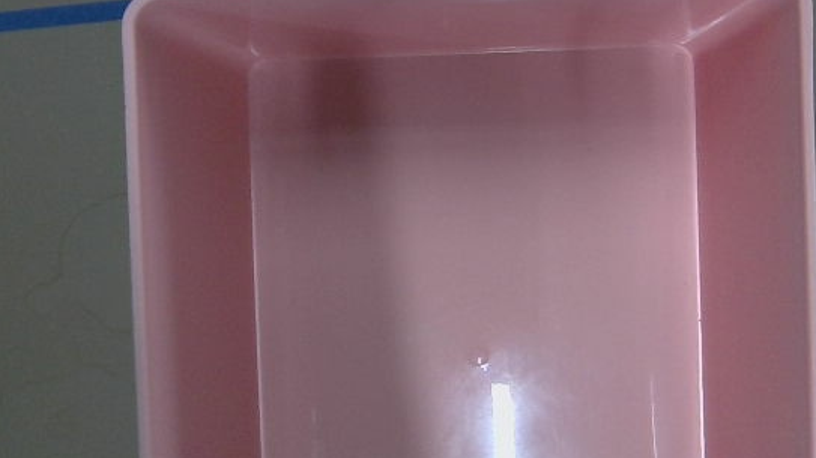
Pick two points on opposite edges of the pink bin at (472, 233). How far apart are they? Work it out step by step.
Real size ≈ 24.7 cm
Opposite edges: (134, 267), (814, 250)
Apparent size = √((814 − 134)² + (267 − 250)²) = 680 px
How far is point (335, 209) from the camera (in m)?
0.352
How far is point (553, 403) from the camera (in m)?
0.352
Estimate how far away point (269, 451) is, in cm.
35.6
